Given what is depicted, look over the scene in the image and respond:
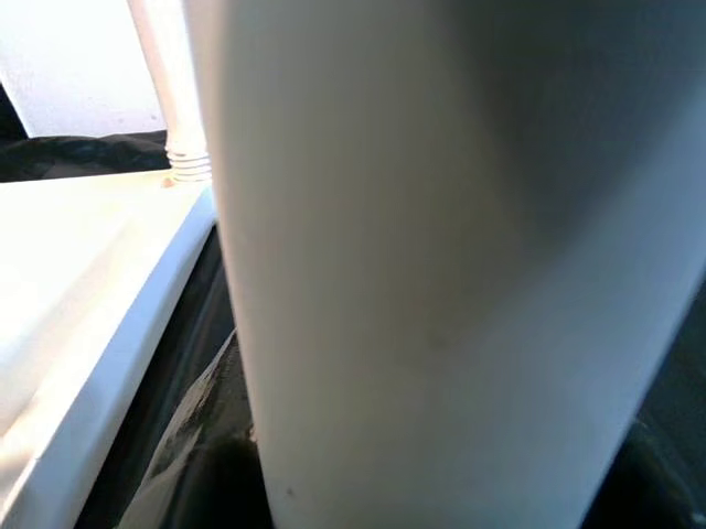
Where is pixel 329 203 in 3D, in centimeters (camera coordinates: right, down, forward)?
(-0.3, -0.5, 4.4)

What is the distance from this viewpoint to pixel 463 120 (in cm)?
4.0

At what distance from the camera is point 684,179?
0.04m

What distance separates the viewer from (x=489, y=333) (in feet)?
0.16

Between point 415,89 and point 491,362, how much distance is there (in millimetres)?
30

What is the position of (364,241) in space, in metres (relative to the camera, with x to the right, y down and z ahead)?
(0.001, -0.002, 0.045)

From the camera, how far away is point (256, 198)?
47 mm

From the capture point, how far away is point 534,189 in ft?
0.14

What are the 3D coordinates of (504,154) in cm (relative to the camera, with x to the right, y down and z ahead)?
(1.4, -1.0, 4.1)

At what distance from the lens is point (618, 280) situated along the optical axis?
4.9 centimetres

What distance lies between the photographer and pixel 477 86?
0.04 meters

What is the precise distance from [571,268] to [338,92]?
29mm

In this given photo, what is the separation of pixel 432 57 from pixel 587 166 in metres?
0.02

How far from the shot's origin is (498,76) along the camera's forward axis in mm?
38

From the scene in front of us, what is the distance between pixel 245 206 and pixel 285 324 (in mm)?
14

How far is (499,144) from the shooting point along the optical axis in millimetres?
40
